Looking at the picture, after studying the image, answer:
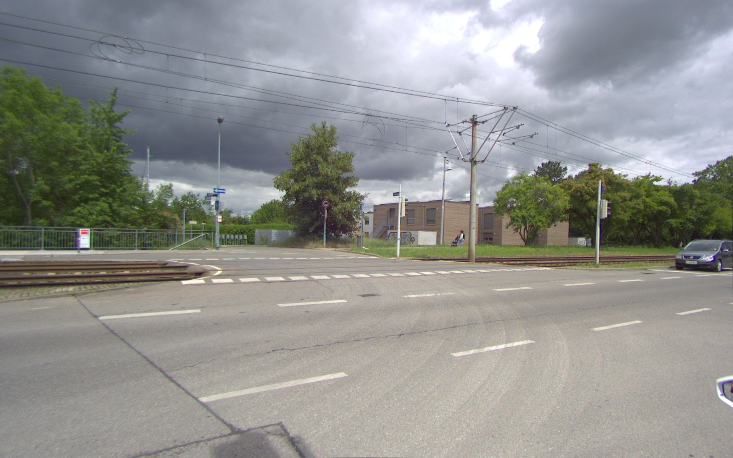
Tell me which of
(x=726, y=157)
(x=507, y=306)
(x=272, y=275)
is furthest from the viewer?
(x=726, y=157)

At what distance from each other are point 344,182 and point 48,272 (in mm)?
23829

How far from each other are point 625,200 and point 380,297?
39.2 m

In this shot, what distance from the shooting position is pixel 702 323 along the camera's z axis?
21.4ft

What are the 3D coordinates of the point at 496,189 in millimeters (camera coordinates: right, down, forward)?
(11616, -3662, 34201)

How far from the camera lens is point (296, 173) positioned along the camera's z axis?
2894 centimetres

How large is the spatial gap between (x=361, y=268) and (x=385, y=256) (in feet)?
20.5

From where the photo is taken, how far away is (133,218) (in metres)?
24.4

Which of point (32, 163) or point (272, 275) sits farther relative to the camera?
point (32, 163)

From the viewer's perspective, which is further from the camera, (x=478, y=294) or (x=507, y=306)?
(x=478, y=294)

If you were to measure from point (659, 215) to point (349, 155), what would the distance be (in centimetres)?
3973

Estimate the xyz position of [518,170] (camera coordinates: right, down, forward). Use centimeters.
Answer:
(1405, -555, 3551)

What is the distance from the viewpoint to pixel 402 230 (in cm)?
4587

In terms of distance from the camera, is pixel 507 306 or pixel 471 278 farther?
pixel 471 278

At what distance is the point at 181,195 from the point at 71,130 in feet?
166

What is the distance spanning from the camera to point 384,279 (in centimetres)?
1090

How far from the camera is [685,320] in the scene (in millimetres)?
6667

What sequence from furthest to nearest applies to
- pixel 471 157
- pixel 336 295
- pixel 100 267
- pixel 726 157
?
pixel 726 157 → pixel 471 157 → pixel 100 267 → pixel 336 295

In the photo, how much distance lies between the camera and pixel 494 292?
9517mm

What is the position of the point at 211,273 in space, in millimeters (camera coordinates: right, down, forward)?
(-4333, 1108, 10313)

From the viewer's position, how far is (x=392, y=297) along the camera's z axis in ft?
27.5

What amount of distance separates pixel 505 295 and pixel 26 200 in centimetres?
2600

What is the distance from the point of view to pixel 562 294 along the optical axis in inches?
368
